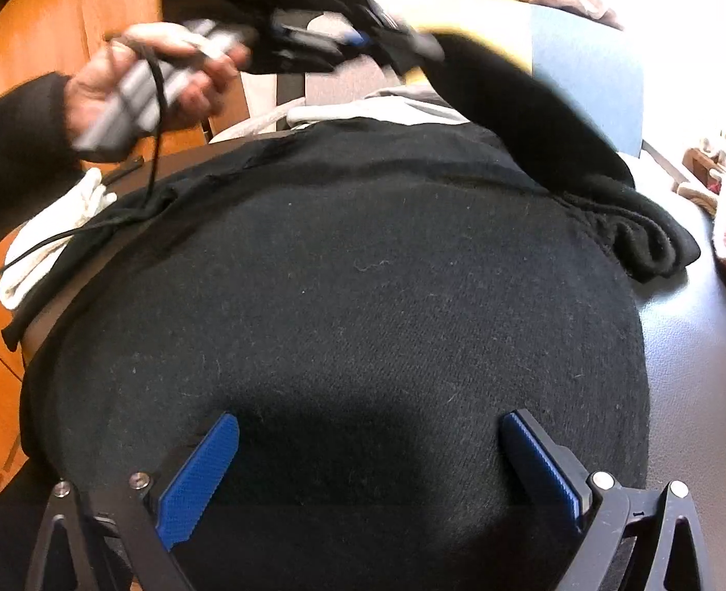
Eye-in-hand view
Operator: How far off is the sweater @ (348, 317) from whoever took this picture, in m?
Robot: 0.146 m or so.
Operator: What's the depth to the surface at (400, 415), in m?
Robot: The camera is 0.114 m from the surface at (400, 415).
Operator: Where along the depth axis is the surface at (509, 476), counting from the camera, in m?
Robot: About 0.093 m from the camera.
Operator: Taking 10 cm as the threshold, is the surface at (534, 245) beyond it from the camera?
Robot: Yes.
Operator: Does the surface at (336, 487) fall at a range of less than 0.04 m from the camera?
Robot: No.
